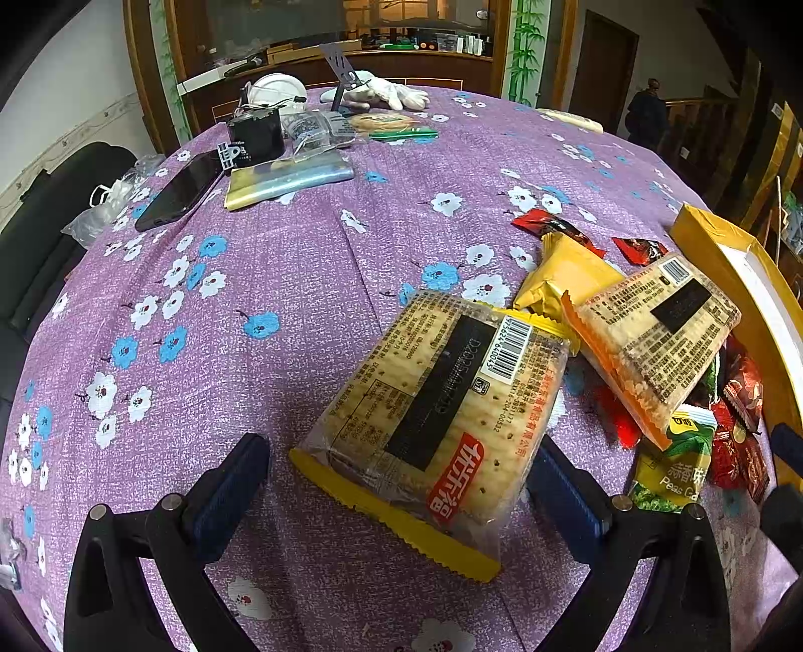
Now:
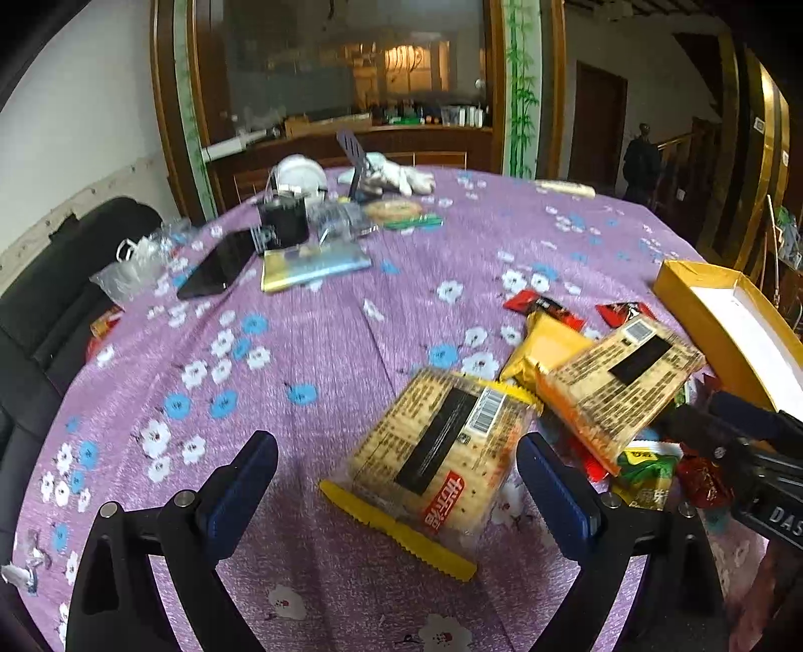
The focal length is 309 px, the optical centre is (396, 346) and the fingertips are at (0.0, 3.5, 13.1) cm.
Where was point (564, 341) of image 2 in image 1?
[591, 269]
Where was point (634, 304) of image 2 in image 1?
[655, 243]
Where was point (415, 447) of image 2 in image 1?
[414, 399]
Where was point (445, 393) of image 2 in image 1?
[451, 324]
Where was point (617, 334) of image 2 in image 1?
[653, 269]
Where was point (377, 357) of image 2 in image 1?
[356, 276]
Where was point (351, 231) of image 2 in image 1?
[330, 140]
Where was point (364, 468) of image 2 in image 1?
[344, 431]
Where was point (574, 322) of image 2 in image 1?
[595, 250]
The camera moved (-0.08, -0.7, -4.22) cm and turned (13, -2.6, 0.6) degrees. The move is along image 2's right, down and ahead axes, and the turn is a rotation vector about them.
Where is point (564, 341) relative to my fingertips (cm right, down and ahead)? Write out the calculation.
In image 1: (591, 269)
Lens distortion: too large to triangulate
Estimated depth ≈ 17.3 cm
Right of the camera ≈ 10.5 cm
Down from the camera ≈ -0.3 cm
From the fingertips = (right, down, depth) - fingertips = (10.5, -0.3, 17.3) - (0.0, 3.5, 13.1) = (10.5, -3.8, 4.2) cm
Would closing now pinch that exact spot? no
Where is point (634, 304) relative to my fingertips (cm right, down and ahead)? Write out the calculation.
In image 1: (655, 243)
Lens distortion: too large to triangulate
Estimated depth ≈ 22.5 cm
Right of the camera ≈ 22.4 cm
Down from the camera ≈ -4.0 cm
From the fingertips = (right, down, depth) - fingertips = (22.4, -4.0, 22.5) - (0.0, 3.5, 13.1) = (22.4, -7.5, 9.4) cm
Would closing now pinch that exact spot? no
